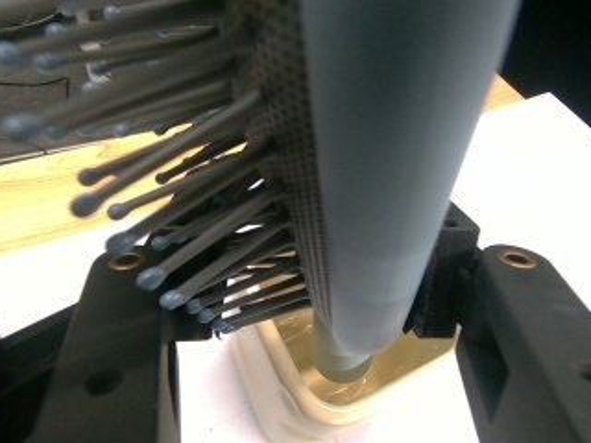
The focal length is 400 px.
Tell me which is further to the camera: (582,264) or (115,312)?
(582,264)

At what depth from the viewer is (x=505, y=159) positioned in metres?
0.386

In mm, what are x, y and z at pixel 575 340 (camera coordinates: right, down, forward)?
(42, 18, 62)

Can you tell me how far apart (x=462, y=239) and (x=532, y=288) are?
0.056 ft

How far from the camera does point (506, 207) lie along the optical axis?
353mm

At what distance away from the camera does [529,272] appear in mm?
78

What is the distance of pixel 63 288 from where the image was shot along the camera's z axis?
9.73 inches

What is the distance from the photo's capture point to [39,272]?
25.0 centimetres

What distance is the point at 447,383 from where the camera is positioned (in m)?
0.257

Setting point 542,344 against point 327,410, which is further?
point 327,410

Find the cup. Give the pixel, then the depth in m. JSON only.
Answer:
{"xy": [296, 407], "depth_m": 0.137}

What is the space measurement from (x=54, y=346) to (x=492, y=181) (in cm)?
37.5

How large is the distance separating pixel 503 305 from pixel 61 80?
1.517m

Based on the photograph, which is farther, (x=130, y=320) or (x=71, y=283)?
(x=71, y=283)

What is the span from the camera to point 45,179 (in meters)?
0.309

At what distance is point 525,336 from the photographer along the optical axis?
0.062 m

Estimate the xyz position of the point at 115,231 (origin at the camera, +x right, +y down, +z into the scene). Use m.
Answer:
(-0.127, 0.007, 0.276)
